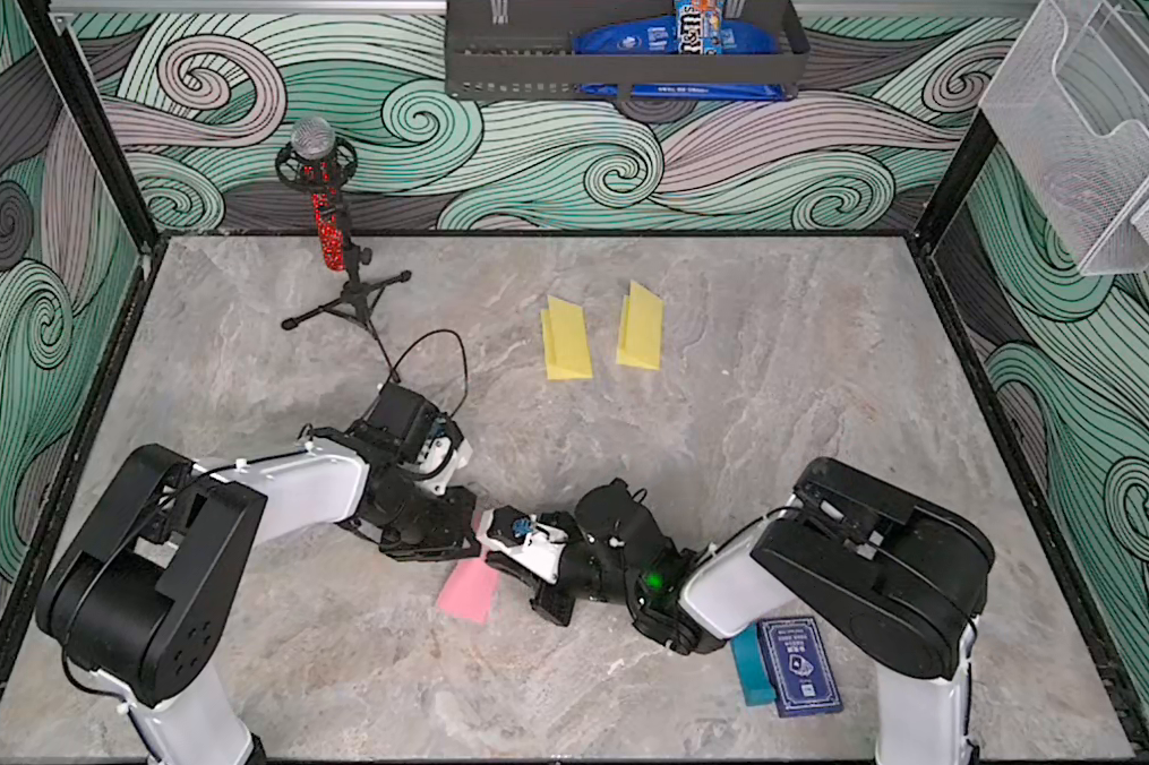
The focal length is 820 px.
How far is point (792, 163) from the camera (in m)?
1.189
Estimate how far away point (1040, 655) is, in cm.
84.6
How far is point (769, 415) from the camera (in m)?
1.038
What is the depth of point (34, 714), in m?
0.811
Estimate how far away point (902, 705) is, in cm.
57.5
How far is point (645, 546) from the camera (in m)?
0.739
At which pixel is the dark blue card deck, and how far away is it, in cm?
(796, 658), 82.3 cm
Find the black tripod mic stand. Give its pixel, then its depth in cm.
(326, 163), 97.9 cm
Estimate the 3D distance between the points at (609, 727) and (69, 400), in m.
0.777
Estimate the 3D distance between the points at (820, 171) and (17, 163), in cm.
105.7
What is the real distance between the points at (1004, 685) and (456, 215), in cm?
88.5
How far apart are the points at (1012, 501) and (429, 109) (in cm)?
86.9
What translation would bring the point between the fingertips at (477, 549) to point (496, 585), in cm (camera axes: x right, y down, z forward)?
2.2, 3.1, -2.8
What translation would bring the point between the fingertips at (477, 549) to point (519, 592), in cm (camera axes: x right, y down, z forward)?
4.6, 3.8, -2.7
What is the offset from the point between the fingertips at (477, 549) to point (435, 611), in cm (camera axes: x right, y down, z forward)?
-4.3, 5.4, -4.1
